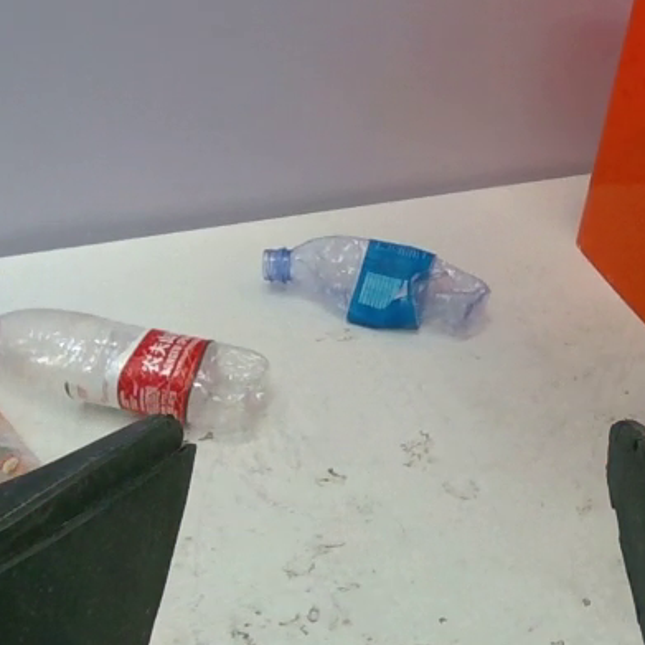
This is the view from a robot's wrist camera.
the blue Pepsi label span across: 57 millimeters
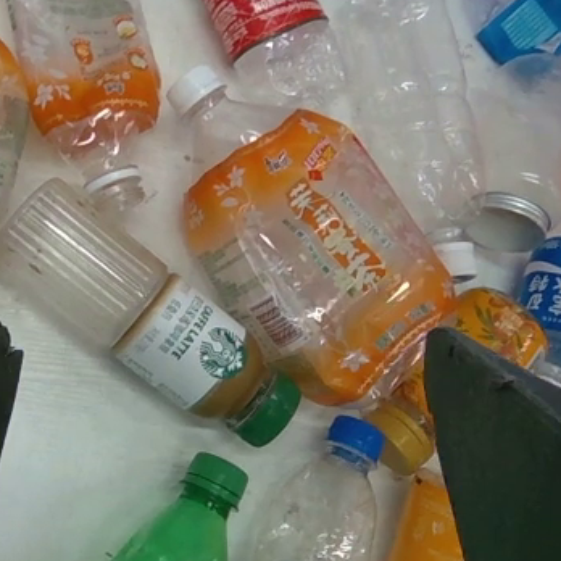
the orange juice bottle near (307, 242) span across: 109 millimeters
